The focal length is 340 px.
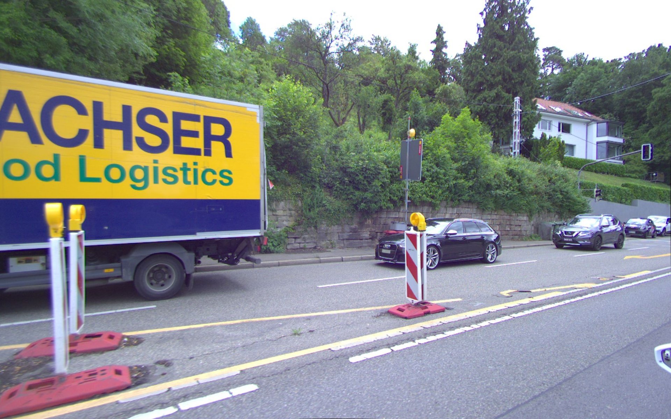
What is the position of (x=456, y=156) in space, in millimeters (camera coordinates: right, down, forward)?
(6177, -2802, 17996)

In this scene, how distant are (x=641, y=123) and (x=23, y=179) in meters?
78.3

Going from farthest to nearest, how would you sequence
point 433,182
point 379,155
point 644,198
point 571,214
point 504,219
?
point 644,198 > point 571,214 > point 504,219 > point 433,182 > point 379,155

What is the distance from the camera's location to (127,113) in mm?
5488

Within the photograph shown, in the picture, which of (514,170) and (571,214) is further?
(571,214)

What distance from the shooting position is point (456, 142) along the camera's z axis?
61.0ft

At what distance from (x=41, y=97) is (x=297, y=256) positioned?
22.9 ft

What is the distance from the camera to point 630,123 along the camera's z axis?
60285 millimetres

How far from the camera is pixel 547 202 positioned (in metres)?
21.8

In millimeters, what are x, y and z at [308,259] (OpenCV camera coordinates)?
(-910, 1395, 10611)

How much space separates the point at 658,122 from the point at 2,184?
6645 cm

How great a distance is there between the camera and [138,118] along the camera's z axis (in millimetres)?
5600

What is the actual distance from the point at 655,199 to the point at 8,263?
1926 inches

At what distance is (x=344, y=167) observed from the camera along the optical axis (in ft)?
47.5

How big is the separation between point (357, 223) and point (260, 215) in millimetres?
7655

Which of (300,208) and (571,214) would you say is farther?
(571,214)

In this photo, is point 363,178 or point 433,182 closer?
point 363,178

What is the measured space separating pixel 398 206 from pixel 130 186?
1132 cm

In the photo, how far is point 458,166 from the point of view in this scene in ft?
57.3

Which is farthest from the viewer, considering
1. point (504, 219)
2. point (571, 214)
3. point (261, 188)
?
point (571, 214)

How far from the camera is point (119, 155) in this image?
5462 millimetres

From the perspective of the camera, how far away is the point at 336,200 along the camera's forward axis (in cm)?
1350

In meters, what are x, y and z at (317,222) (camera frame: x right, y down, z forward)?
(-0.77, 0.38, 12.99)
